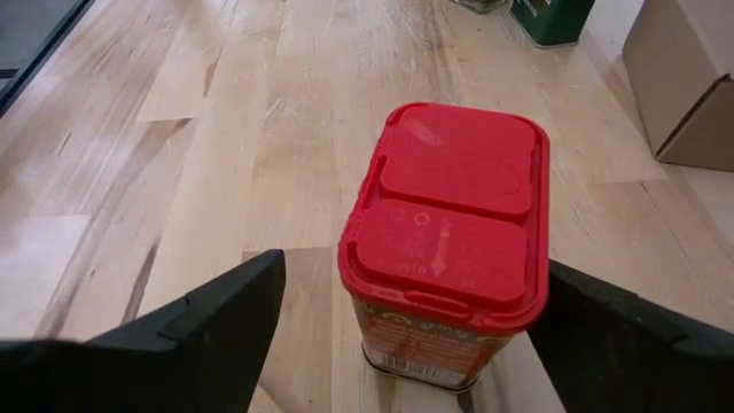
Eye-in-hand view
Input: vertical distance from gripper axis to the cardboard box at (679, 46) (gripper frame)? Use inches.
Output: Up: 2.6 inches
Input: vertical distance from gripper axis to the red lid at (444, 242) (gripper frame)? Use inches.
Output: Up: 0.8 inches
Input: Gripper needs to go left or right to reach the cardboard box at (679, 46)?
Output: Right
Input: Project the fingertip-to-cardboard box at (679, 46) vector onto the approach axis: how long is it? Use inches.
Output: 4.3 inches
